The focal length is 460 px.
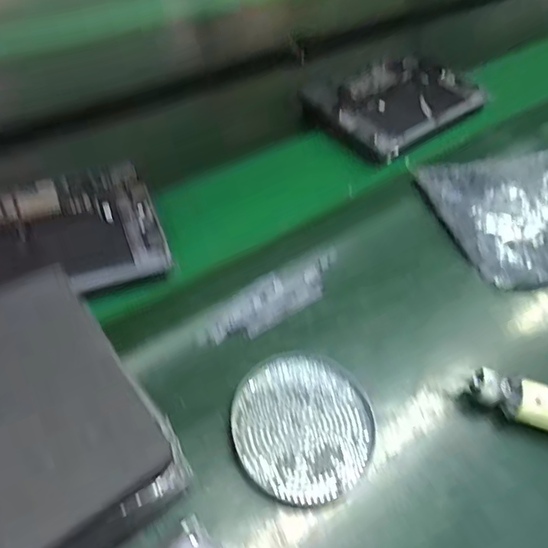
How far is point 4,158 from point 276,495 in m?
1.113

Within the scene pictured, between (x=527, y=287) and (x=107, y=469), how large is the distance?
1.419 feet

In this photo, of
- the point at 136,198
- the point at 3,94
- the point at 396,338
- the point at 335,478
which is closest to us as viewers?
the point at 335,478

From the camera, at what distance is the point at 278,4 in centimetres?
117.8

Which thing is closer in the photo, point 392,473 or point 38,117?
point 392,473

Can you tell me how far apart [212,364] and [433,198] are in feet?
1.054

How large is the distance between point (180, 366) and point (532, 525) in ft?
0.998

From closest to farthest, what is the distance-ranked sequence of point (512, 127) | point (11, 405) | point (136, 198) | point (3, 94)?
point (11, 405) < point (136, 198) < point (512, 127) < point (3, 94)

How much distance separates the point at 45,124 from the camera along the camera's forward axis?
1119mm

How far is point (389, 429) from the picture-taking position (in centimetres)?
38.9

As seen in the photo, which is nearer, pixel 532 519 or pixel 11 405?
pixel 11 405

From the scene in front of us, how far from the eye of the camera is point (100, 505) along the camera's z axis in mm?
251

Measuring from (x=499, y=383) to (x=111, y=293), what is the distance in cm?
34.4

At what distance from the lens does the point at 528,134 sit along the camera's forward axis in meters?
0.615

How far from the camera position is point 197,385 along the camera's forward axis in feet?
1.294

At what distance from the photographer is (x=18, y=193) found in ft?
1.555

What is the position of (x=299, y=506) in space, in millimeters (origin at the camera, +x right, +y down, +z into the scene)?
(19, 173, 344)

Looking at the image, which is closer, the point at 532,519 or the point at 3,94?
the point at 532,519

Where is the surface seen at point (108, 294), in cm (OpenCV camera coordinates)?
(-14.7, 1.8, 41.2)

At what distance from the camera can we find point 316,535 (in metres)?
0.335

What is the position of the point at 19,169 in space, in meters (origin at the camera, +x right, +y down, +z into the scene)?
(-0.626, -0.258, 1.141)

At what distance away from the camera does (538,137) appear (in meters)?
0.618

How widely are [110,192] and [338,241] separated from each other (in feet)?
0.818
